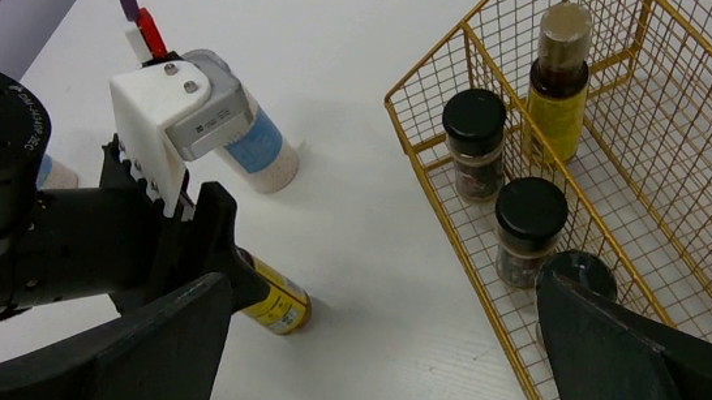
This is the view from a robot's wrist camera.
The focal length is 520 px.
The arm's lateral step to align the jaws with the slim yellow-labelled bottle located at (558, 90) is 110mm to the right.
Relative to the gripper, the gold cap located at (566, 21) is on the right.
Looking down the gripper's axis, the fingertips are behind the slim yellow-labelled bottle located at (558, 90) by 188mm.
Measured from the fingertips, the basket located at (682, 181) is 365mm away.
Compared with the fingertips, the jar located at (474, 116) sits off to the side by 58mm to the right.
Moving straight along its axis, the tool tip reaches the level of the jar located at (474, 116) after 180mm.
